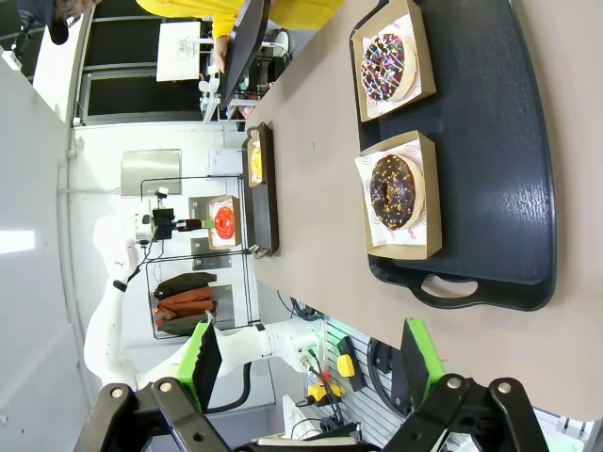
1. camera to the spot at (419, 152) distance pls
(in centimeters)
36.4 centimeters
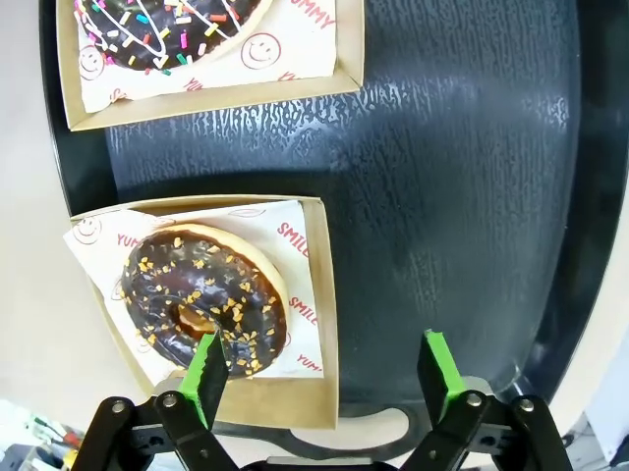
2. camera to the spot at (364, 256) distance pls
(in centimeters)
18.4 centimeters
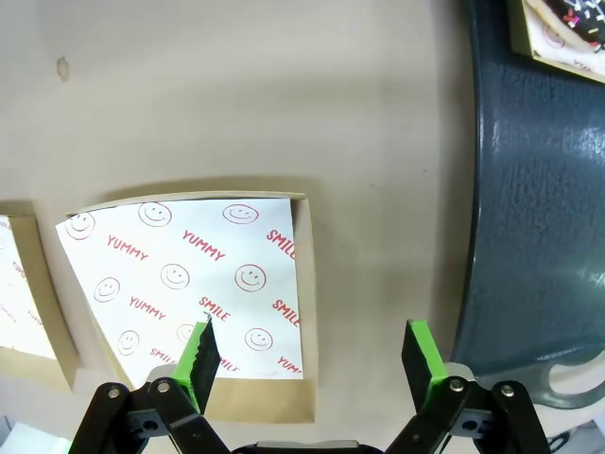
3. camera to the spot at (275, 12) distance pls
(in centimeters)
14.6 centimeters
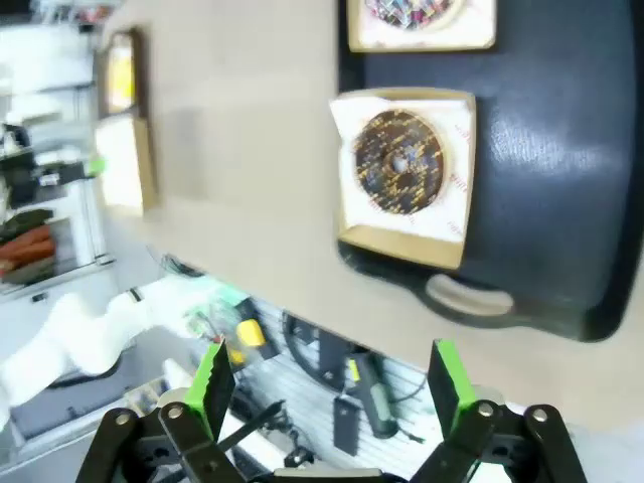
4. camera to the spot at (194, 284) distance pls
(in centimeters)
93.0 centimeters
